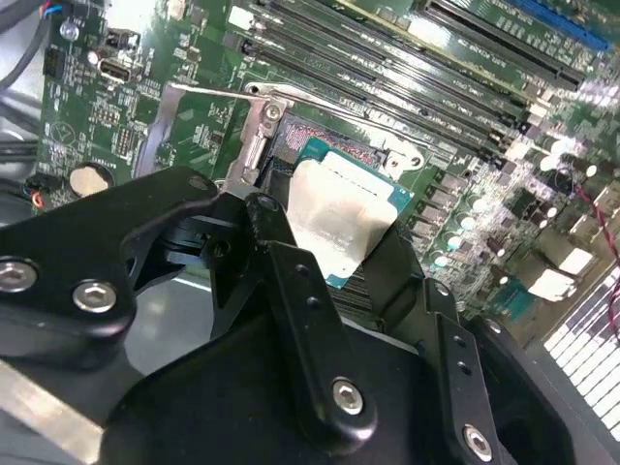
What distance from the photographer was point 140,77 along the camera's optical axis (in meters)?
0.19

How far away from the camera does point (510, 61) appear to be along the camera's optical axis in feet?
0.62

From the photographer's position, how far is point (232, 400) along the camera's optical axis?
6.3 cm

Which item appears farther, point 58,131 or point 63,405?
point 58,131

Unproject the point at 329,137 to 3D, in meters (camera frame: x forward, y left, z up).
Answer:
(0.202, -0.011, 0.049)

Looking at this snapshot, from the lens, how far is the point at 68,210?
0.08m

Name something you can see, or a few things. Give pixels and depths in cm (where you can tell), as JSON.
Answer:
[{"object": "open socket", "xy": [301, 135]}, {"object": "cpu", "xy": [341, 215], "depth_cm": 14.8}]

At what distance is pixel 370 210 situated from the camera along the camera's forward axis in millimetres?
147

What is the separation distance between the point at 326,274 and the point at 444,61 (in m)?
0.12

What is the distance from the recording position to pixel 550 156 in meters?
0.21

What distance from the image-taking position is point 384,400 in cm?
7.7

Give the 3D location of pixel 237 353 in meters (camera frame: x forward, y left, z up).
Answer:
(0.071, 0.013, -0.023)

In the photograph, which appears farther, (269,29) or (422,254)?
(422,254)

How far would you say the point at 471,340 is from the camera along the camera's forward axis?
99 millimetres

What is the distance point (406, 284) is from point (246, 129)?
109mm

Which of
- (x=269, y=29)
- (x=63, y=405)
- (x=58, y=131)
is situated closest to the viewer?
(x=63, y=405)

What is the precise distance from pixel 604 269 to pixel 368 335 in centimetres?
19.0

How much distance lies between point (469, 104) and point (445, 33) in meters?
0.04
